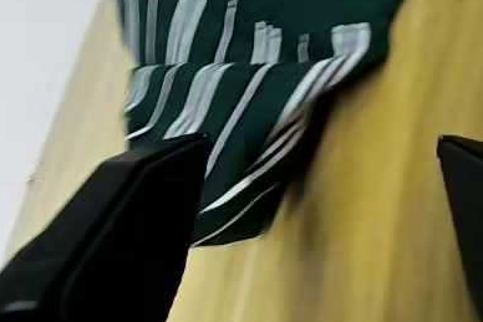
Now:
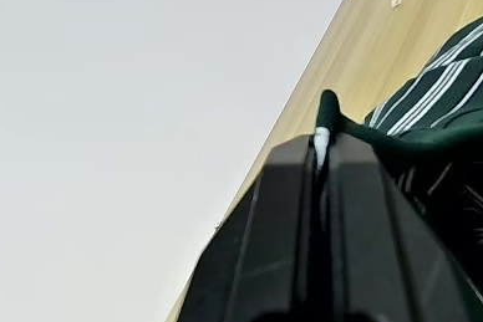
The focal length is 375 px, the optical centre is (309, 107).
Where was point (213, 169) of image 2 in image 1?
[25, 107]
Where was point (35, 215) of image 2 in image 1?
out of view
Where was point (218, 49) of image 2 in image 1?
out of view
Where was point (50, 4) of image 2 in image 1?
out of view
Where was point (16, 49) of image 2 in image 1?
out of view
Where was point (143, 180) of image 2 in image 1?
out of view
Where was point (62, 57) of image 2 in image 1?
out of view
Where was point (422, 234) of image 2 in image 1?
on the gripper
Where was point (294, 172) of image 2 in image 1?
on the gripper
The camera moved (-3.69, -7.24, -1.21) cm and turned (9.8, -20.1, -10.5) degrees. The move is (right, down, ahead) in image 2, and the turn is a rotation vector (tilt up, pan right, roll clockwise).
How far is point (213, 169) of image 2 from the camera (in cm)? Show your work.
Same point in image 1: (25, 107)
Lens distortion: small
Corrected for the turn = (25, 107) rotated by (-9.8, 20.1, 10.5) degrees = (191, 134)
Disparity in y = 134 - 169 = -35 px
Pixels from centre = 134 - 107 = 27 px
Depth = (focal length * move down - pixels from centre * move ahead) / disparity = (375 * (-7.24) - 27 * (-1.21)) / (-35) = (-2715 - (-32.67)) / (-35) = -2682.33 / (-35) = 76.6 cm
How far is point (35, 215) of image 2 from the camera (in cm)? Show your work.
Same point in image 1: out of view, so can't triangulate
Depth ≈ 63.1 cm
